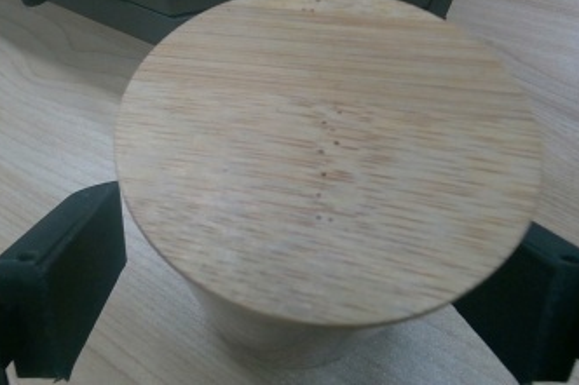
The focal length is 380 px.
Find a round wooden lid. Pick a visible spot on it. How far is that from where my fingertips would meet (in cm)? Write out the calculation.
Where the fingertips would meet: pixel (268, 198), depth ≈ 11.2 cm
Round wooden lid: pixel (330, 145), depth ≈ 5.4 cm
Ahead = object depth − fingertip depth = 5.4 − 11.2 = -5.8 cm
Right of the fingertips ≈ 0.4 cm
Down from the fingertips ≈ -1.1 cm
Straight-line distance = √(ahead² + right² + down²) = √((-5.8)² + 0.4² + (-1.1)²) = 5.9 cm
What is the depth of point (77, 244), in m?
0.07
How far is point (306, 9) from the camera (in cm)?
7.0
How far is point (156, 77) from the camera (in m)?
0.06
